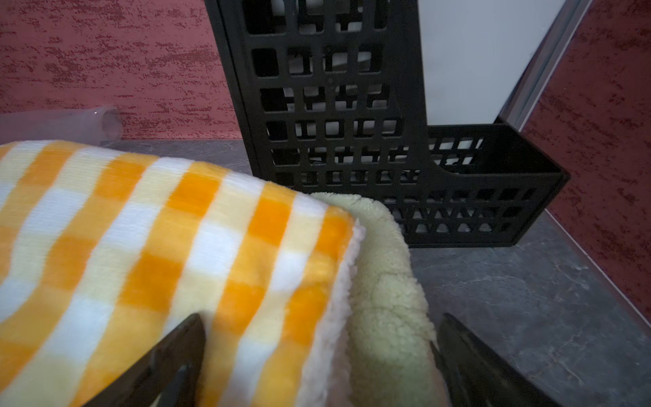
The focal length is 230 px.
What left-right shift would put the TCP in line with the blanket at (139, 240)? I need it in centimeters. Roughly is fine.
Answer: 8 centimeters to the left.
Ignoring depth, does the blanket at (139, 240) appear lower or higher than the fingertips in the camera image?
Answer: Higher.
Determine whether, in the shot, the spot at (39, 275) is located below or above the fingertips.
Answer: Above.
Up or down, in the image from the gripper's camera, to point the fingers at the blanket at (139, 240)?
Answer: Up.
